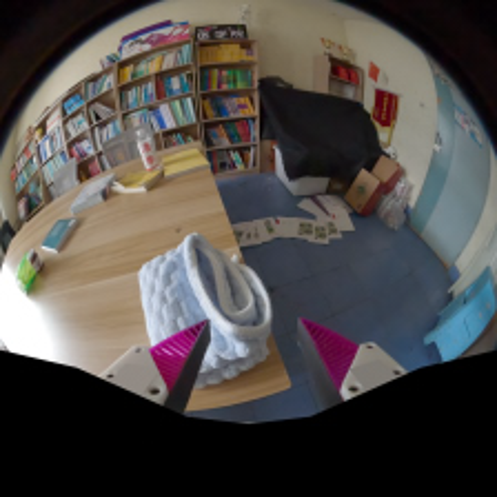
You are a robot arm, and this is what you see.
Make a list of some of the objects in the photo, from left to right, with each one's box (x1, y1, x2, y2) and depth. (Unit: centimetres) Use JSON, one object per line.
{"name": "yellow book", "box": [111, 169, 162, 193], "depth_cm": 64.8}
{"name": "clear plastic bottle", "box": [138, 129, 160, 171], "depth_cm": 61.8}
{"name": "light blue folded towel", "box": [138, 233, 273, 388], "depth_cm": 25.4}
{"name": "yellow book", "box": [162, 149, 211, 178], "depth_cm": 74.0}
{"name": "yellow book", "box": [202, 100, 215, 120], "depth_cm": 155.2}
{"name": "black cloth cover", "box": [260, 78, 384, 182], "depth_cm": 156.4}
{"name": "cardboard box", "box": [344, 169, 384, 215], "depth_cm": 152.1}
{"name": "cardboard box", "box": [371, 155, 402, 195], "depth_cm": 145.4}
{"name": "clear plastic bag", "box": [377, 178, 413, 231], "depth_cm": 146.5}

